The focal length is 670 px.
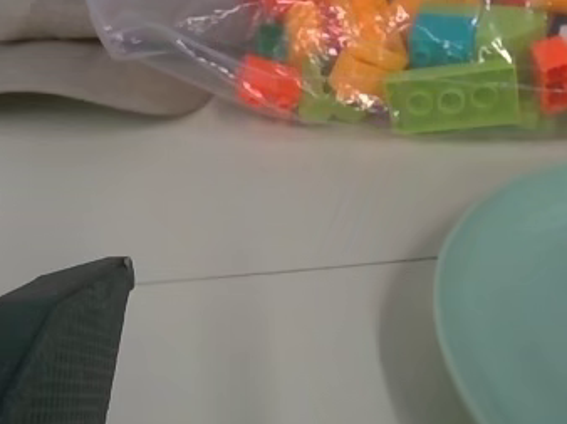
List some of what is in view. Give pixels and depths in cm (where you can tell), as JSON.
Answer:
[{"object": "plate", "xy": [534, 312]}, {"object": "tan cloth", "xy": [32, 52], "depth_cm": 35.0}]

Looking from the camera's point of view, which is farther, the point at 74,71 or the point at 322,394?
the point at 74,71

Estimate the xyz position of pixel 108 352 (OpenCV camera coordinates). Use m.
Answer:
(-0.024, 0.019, 0.090)

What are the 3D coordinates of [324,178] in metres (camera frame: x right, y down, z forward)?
(0.019, -0.016, 0.310)

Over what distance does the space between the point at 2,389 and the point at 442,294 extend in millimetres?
174

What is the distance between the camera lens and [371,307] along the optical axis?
24.2 centimetres

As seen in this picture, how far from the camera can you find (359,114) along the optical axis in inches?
13.14

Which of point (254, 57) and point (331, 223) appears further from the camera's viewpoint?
point (254, 57)

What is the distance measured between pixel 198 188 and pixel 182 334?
0.299ft

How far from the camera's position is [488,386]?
0.203 metres

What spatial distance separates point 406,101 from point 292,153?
0.061 m

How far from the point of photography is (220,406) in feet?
0.693

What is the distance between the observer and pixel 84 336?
3.19 inches

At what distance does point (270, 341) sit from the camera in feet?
0.760

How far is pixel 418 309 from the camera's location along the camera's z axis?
24.0 cm

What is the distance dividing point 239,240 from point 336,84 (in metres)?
0.100

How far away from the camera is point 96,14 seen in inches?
11.41

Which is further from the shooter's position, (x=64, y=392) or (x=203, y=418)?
(x=203, y=418)
